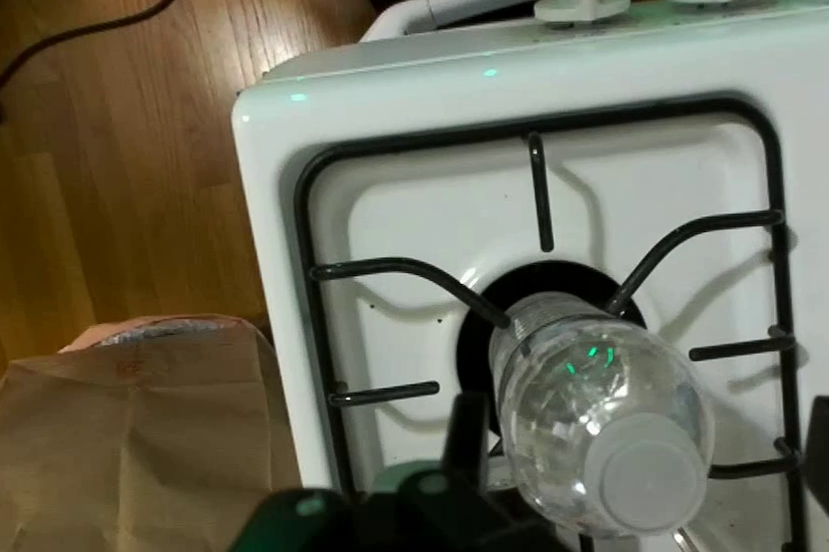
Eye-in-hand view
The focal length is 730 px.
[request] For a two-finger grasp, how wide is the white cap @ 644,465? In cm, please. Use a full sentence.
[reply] Width-wise, the white cap @ 644,465 comes in at 3.0 centimeters.
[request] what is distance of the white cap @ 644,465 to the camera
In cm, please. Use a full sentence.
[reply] From the lens, the white cap @ 644,465 is about 17.5 centimeters away.
